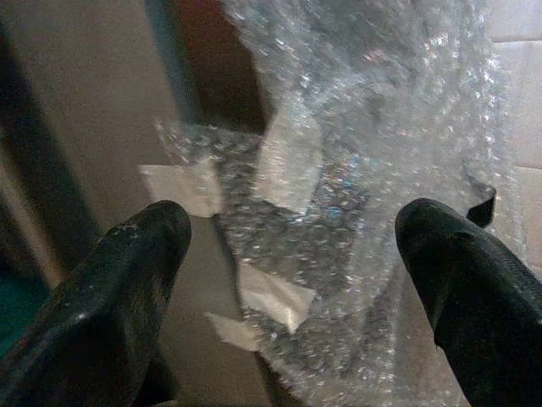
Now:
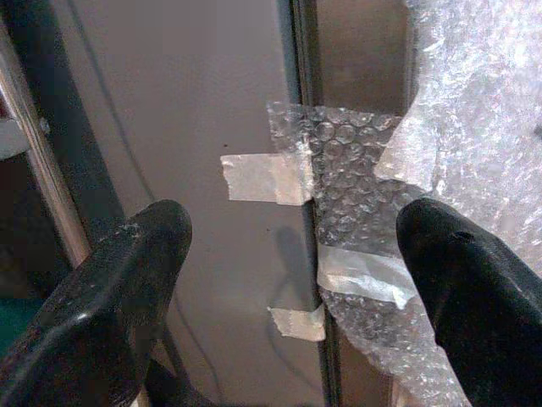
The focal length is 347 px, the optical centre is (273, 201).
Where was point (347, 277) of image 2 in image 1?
[255, 293]
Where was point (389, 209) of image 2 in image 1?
[270, 229]
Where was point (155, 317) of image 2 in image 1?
on the gripper
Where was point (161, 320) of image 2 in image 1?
on the gripper
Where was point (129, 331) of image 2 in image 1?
on the gripper
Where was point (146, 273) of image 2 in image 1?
on the gripper
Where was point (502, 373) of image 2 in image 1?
on the gripper
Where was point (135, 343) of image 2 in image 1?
on the gripper
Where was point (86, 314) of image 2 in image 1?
on the gripper
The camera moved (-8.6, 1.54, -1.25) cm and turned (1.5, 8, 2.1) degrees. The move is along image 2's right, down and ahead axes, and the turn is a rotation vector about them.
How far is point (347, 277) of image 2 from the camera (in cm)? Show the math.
Same point in image 1: (255, 293)
Lens distortion: small
With the camera's turn undone = (255, 293) rotated by (-1.5, -8, -2.1) degrees = (209, 306)
Shift in x = 209 - 347 = -138 px
Pixels from centre = 209 - 273 = -64 px
Depth = (focal length * move right - pixels from centre * move ahead) / shift = (347 * (-8.6) - (-64) * (-1.25)) / (-138) = (-2984.2 - 80) / (-138) = -3064.2 / (-138) = 22.2 cm
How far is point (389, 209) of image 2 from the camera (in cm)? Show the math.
Same point in image 1: (270, 229)
Lens distortion: small
With the camera's turn undone = (270, 229) rotated by (-1.5, -8, -2.1) degrees = (222, 240)
Shift in x = 222 - 389 = -167 px
Pixels from centre = 222 - 273 = -51 px
Depth = (focal length * move right - pixels from centre * move ahead) / shift = (347 * (-8.6) - (-51) * (-1.25)) / (-167) = (-2984.2 - 63.75) / (-167) = -3047.95 / (-167) = 18.3 cm
